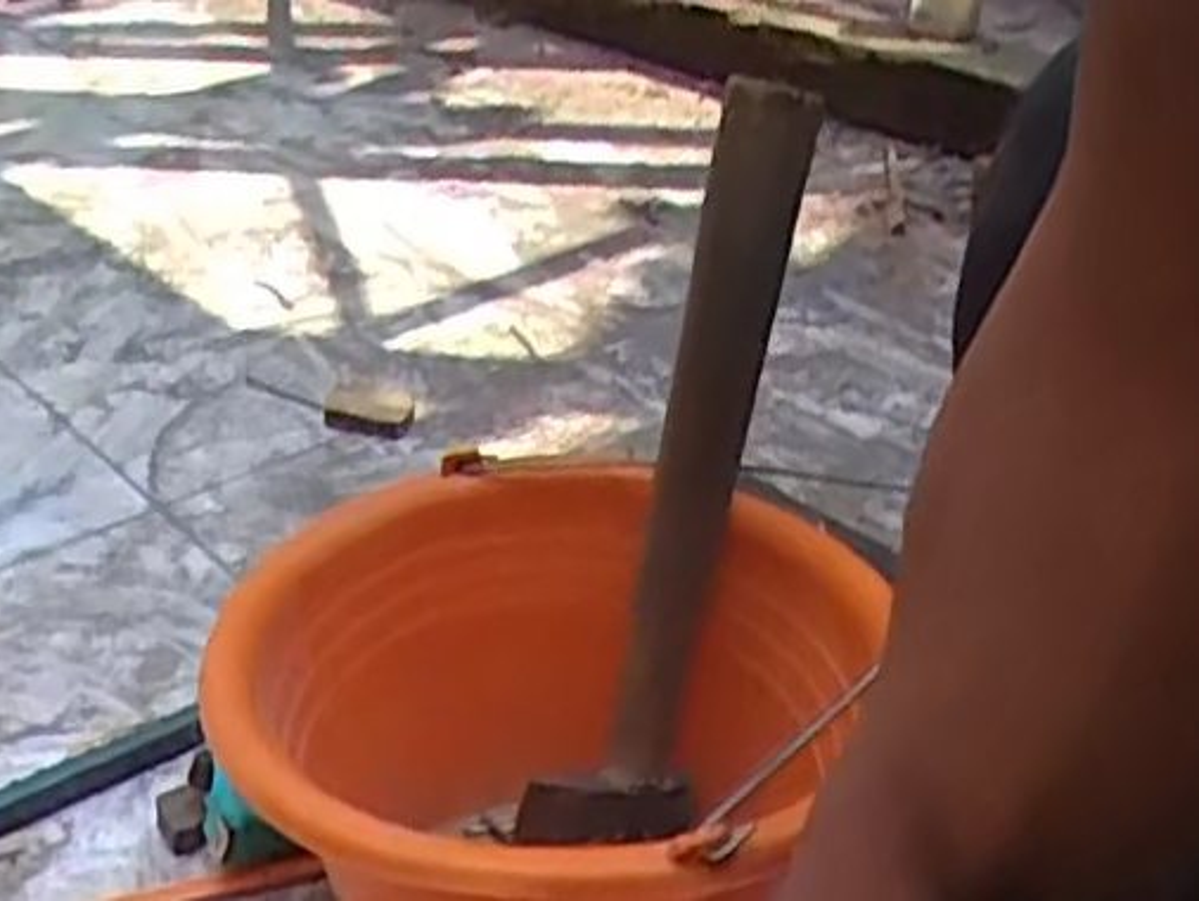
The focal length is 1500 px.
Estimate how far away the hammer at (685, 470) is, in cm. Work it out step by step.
Opposite edges: (812, 96), (594, 845)
Actual size across the view ≈ 30.7 cm
Apparent size = √((812 − 594)² + (845 − 96)²) = 780 px
Depth = focal length × actual size ÷ apparent size = 1500 × 30.7 ÷ 780 = 59.0 cm
